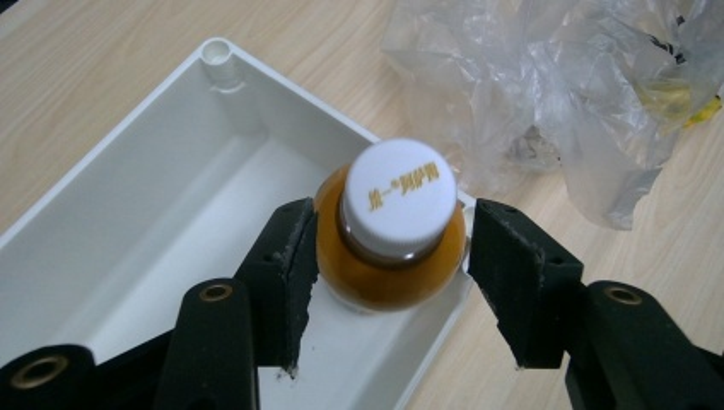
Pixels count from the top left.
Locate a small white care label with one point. not in this picture
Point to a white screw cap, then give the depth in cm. (397, 195), 9.6 centimetres
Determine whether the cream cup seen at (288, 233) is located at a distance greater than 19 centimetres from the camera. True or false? not in this picture
